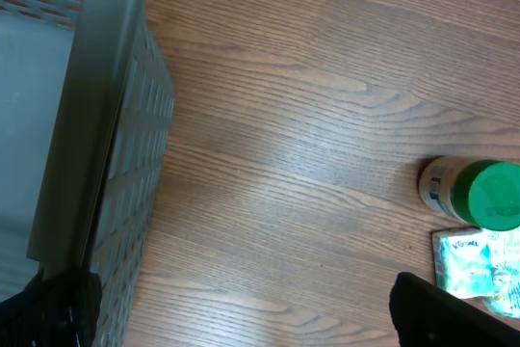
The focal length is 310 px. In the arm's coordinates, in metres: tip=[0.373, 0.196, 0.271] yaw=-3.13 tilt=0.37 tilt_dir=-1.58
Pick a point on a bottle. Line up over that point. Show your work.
Bottle: pixel (483, 191)
Going straight down, the gripper lands at: (239, 182)
Offset right in the image ~ 0.225 m
Offset up in the image ~ 0.003 m
Image right, in the arm's axes = (cos(yaw), sin(yaw)) = (cos(-3.13), sin(-3.13)) = (-1.000, -0.012)
Image up, in the arm's axes = (-sin(yaw), cos(yaw)) = (0.012, -1.000)
Move = offset right * image right + offset up * image up = 0.225 * (-1.000, -0.012) + 0.003 * (0.012, -1.000) = (-0.225, -0.006) m
Goal = tip + move = (0.373, 0.196) + (-0.225, -0.006) = (0.148, 0.190) m
Length of the move = sqrt((-0.225)**2 + (-0.006)**2) = 0.225 m
Lined up before moving (within 0.02 m)? 0.225 >= 0.02, so no
